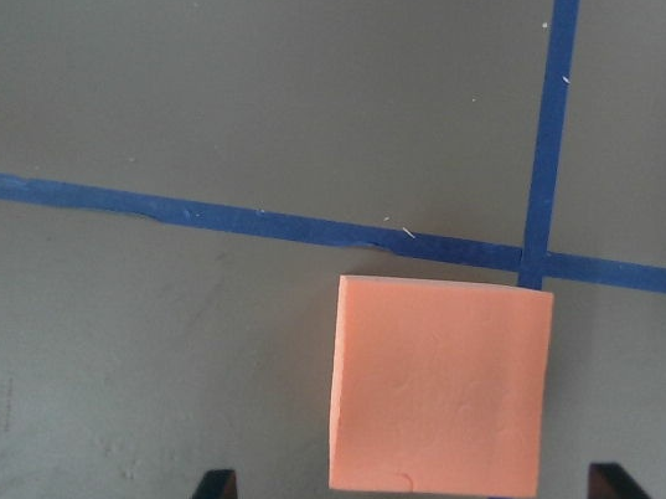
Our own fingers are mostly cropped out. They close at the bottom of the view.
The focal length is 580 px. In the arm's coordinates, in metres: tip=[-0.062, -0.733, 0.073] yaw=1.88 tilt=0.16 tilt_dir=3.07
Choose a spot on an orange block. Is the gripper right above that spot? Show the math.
Orange block: pixel (439, 364)
Where the gripper would land: (406, 474)
Error right in the picture ≈ 0.010 m
Error up in the picture ≈ 0.031 m
Picture right, in the arm's axes = (cos(yaw), sin(yaw)) = (cos(1.88), sin(1.88)) = (-0.304, 0.953)
Picture up, in the arm's axes = (-sin(yaw), cos(yaw)) = (-0.953, -0.304)
Move = error right × picture right + error up × picture up = 0.010 × (-0.304, 0.953) + 0.031 × (-0.953, -0.304) = (-0.033, 0.000) m
Goal = tip + move = (-0.062, -0.733) + (-0.033, 0.000) = (-0.095, -0.733) m
Length of the move = √((-0.033)² + 0.000²) = 0.033 m
Lined up (within 0.02 m)? 0.033 ≥ 0.02, so no
